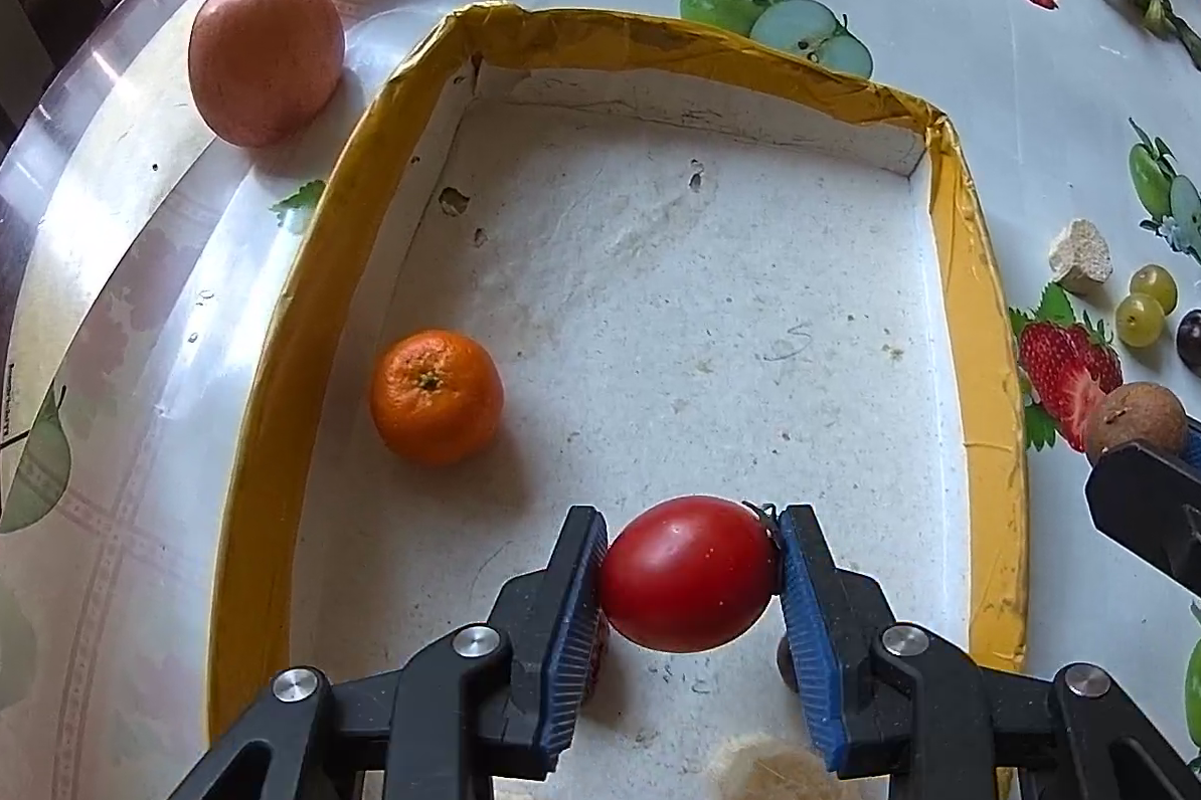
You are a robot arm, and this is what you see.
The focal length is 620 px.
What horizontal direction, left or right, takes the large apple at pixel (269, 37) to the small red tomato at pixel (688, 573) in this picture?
Right
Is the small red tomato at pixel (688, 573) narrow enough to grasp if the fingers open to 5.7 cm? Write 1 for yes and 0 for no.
1
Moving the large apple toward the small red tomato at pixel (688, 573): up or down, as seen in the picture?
Down
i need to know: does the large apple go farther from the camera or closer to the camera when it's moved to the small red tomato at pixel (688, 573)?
Closer
